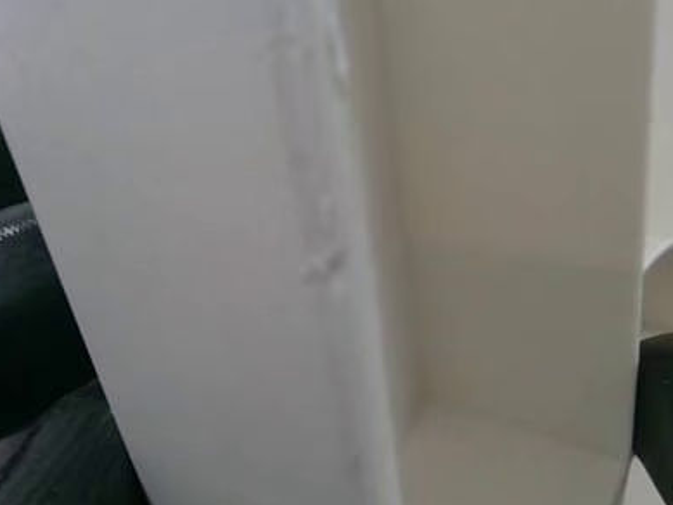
Quick one: depth of the point at (654,402)? (in inches) Roughly is fine. Tell me briefly.

3 in.

is the point at (630,142) more distant from the lens than the point at (147,241)

yes

how far apart the point at (654,402) and the point at (184,115)
(in inches) Roughly is fine. Tell me briefly.

About 3 in apart.

Can you tell how far the point at (658,367) is from the camera? (in inches) Roughly is fine. Tell me briefly.

Maybe 3 in.

How far back from the lens is the point at (156,210)? (in inches) Roughly is fine. Tell me briefly.

Around 2 in.

Compute the norm of the vector from the point at (658,367) to the point at (258,440). (in inches) Roughly is fine. Tell me briefly.

Straight line: 2 in.

